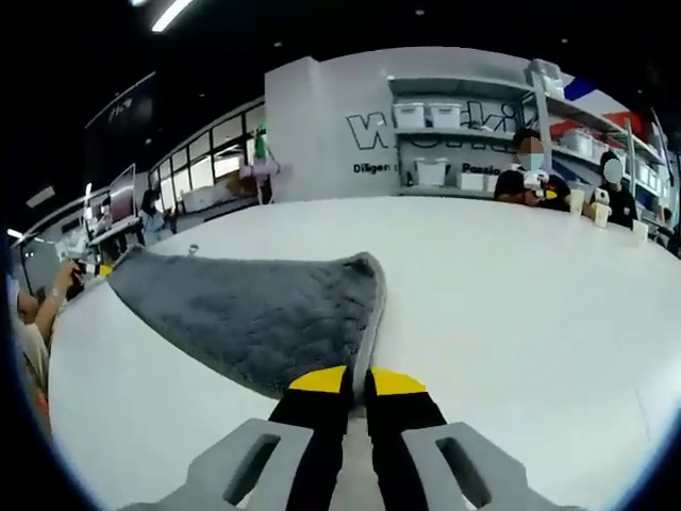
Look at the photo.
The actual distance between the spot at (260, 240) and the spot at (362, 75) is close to 2764 millimeters.
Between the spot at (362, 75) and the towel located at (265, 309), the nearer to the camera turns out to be the towel located at (265, 309).
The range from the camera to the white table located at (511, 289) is 198 millimeters.
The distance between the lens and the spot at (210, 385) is 117 millimeters.
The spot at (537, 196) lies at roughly 667 millimeters from the camera.
